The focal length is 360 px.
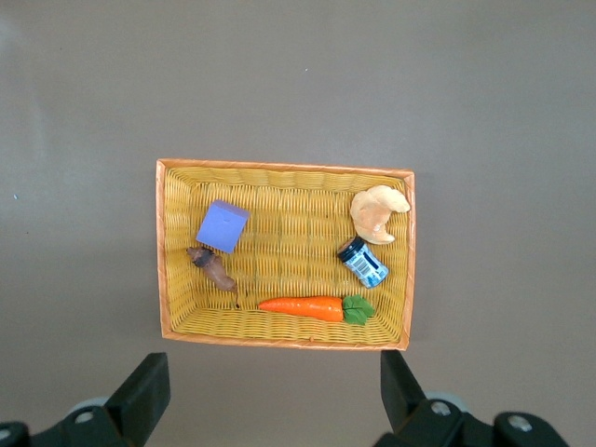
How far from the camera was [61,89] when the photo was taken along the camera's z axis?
59.0 cm

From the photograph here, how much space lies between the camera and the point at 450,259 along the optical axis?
61.0cm

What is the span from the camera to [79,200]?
606mm

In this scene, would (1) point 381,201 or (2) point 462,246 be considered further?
(2) point 462,246

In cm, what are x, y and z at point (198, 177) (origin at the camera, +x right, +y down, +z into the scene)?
(-16.0, -7.5, 56.7)

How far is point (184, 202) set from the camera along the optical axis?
0.58 m

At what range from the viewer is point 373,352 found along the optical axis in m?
0.62

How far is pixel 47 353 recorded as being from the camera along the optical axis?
24.71 inches

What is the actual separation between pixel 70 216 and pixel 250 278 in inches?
12.82

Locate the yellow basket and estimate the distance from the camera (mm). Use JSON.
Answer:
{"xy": [176, 251], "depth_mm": 566}

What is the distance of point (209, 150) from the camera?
0.60m

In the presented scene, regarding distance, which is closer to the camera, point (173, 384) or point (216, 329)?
point (216, 329)

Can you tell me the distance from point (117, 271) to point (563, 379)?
0.80 meters

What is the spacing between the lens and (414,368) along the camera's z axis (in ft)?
2.06

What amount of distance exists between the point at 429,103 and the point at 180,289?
0.51 metres

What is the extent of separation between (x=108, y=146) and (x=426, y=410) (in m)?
0.64

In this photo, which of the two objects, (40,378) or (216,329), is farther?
(40,378)

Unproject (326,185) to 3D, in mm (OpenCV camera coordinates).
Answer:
(42, -62, 576)
